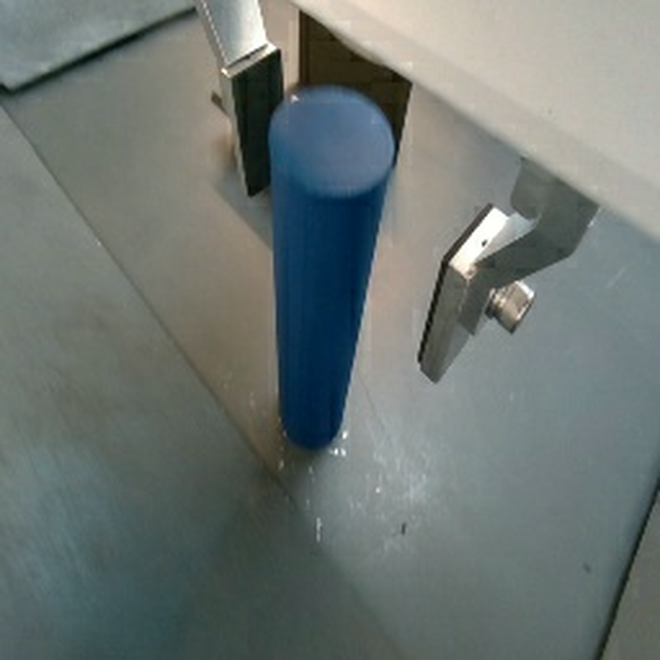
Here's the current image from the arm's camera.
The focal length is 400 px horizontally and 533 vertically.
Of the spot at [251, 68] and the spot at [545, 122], the spot at [545, 122] is higher.
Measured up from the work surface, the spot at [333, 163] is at 15 centimeters.
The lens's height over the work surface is 23 centimeters.
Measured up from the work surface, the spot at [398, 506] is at 0 centimeters.
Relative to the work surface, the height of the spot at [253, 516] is 0 centimeters.
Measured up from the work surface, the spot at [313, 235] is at 13 centimeters.
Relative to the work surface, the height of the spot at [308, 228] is 14 centimeters.
